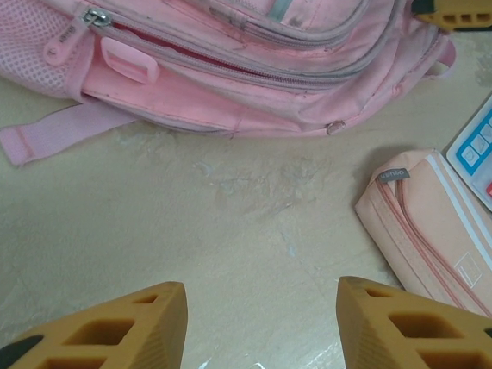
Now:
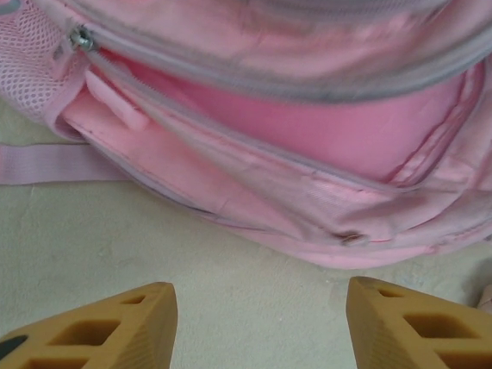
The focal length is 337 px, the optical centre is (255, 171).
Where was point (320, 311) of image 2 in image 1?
[206, 211]
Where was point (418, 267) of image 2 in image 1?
[307, 162]
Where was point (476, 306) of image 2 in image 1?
[366, 190]
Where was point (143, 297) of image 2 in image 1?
on the gripper
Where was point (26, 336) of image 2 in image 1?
on the gripper
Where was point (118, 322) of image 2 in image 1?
on the gripper
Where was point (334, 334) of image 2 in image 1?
[222, 230]
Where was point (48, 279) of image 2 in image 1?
out of view
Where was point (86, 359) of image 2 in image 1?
on the gripper
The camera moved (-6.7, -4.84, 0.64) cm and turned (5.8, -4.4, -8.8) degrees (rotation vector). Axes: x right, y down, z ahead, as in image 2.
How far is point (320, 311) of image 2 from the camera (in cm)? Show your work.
Match in image 1: (206, 211)
Lens distortion: small
Corrected for the turn = (206, 211) rotated by (-5.8, 4.4, 8.8) degrees = (223, 239)
Shift in x = 223 - 320 = -97 px
Pixels from centre = 223 - 255 = -32 px
Depth = (focal length * move right - pixels from centre * move ahead) / shift = (337 * (-6.7) - (-32) * 0.64) / (-97) = (-2257.9 - (-20.48)) / (-97) = -2237.42 / (-97) = 23.1 cm
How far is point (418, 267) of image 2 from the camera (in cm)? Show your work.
Match in image 1: (307, 162)
Lens distortion: small
Corrected for the turn = (307, 162) rotated by (-5.8, 4.4, 8.8) degrees = (332, 206)
Shift in x = 332 - 418 = -86 px
Pixels from centre = 332 - 255 = 77 px
Depth = (focal length * move right - pixels from centre * move ahead) / shift = (337 * (-6.7) - 77 * 0.64) / (-86) = (-2257.9 - 49.28) / (-86) = -2307.18 / (-86) = 26.8 cm
